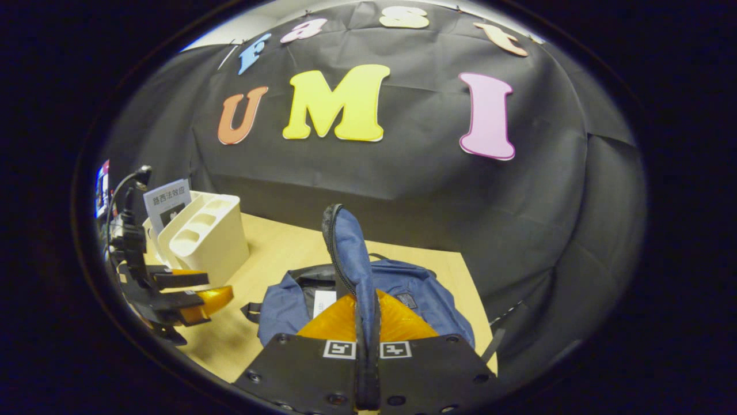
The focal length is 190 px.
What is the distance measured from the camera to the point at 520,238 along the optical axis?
0.454 m

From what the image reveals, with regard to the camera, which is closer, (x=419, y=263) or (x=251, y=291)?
(x=251, y=291)

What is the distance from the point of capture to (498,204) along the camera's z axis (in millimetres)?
451

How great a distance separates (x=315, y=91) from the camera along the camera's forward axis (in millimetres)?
440

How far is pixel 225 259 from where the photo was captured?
14.48 inches

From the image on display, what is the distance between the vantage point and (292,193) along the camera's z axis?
0.638 meters

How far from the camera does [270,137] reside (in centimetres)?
55.1

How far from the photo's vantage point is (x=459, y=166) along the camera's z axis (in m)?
0.438

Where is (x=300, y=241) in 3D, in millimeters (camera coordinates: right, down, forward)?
(-217, 63, 613)

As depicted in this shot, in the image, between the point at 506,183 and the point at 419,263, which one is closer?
the point at 506,183

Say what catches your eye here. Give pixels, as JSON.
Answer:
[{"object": "bookshelf", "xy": [201, 236]}]

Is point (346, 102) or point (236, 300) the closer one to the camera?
point (236, 300)

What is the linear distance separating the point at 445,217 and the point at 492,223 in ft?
0.510

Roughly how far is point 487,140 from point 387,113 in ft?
0.924

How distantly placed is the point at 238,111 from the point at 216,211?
1.710 feet

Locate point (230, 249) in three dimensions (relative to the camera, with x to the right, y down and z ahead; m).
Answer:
(-0.343, 0.071, 0.385)

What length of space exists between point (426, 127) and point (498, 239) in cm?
44.0

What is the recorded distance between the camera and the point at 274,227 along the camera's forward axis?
0.683 meters
